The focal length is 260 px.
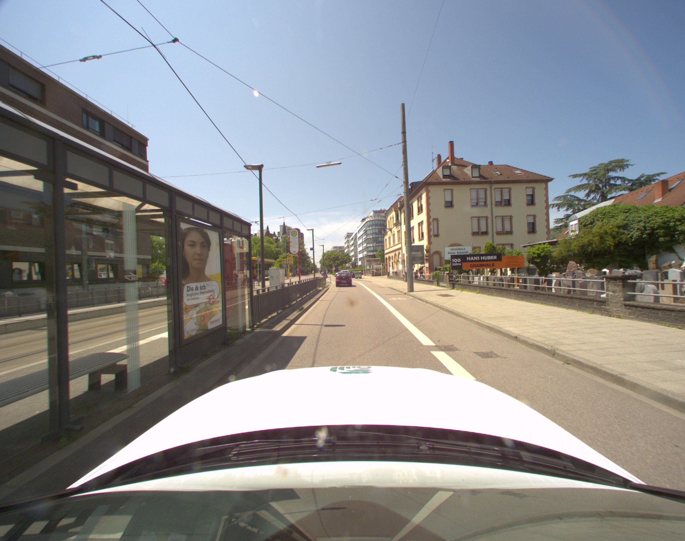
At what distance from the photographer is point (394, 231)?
1870 inches

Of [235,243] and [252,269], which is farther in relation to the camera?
[252,269]

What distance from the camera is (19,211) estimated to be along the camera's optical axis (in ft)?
10.9

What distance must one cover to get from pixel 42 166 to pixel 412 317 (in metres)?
8.10

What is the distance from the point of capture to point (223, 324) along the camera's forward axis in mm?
4824

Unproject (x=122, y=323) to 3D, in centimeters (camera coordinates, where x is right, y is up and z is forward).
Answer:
(-832, -199, 947)

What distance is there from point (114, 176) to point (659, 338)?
8.55 metres

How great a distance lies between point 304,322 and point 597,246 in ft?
63.5

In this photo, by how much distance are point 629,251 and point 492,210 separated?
14.8 m

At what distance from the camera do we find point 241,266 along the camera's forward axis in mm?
5812

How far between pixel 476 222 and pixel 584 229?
45.2 ft

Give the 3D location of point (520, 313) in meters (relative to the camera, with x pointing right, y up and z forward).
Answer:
(5.11, -1.30, 7.57)

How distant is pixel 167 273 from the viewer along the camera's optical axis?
361 centimetres

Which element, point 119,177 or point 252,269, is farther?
point 252,269

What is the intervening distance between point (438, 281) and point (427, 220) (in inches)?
511

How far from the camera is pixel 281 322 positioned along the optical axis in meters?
7.13

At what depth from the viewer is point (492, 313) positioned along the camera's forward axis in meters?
7.83

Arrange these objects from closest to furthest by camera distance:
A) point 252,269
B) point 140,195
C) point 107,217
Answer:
1. point 140,195
2. point 107,217
3. point 252,269

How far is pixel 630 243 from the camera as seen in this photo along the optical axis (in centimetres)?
1527

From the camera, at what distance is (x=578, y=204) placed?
62.4 metres

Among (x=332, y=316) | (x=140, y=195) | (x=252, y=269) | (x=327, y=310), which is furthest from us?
(x=327, y=310)

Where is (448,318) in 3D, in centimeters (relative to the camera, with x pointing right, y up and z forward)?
(315, -154, 800)
